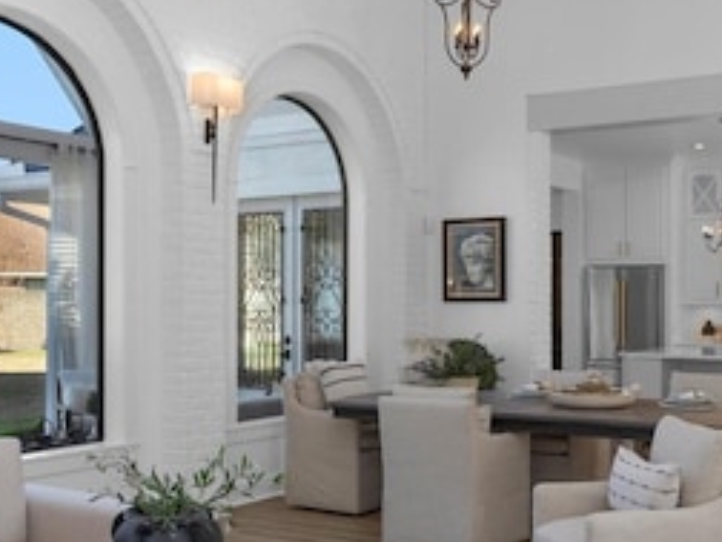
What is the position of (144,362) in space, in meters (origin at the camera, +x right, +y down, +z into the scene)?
(-1.18, 0.52, 5.86)

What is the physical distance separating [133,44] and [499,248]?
2.95 meters

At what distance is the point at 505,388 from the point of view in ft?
24.0

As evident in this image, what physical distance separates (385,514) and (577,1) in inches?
157

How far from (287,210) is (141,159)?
2.68 m

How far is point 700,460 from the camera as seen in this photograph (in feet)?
11.3

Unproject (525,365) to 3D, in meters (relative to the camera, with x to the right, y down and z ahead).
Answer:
(1.19, 0.68, 7.33)

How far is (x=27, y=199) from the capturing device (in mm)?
5694

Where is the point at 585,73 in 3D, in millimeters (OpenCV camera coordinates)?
(1560, -1353, 7134)

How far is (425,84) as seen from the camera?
789cm

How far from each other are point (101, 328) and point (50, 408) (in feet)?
1.67

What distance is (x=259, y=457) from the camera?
261 inches

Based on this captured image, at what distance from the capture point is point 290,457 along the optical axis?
20.3 ft

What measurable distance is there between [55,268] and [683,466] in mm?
3660

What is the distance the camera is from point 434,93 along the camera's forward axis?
7855 millimetres

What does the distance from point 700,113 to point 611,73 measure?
2.28 ft

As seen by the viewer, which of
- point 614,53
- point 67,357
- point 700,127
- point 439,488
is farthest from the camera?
point 700,127

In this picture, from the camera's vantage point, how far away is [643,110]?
6841 mm

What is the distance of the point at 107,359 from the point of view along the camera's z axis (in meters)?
5.83

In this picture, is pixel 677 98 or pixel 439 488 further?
pixel 677 98

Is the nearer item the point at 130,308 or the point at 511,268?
the point at 130,308

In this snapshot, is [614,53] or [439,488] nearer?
[439,488]

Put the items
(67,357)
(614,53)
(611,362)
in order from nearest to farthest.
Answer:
(67,357)
(614,53)
(611,362)
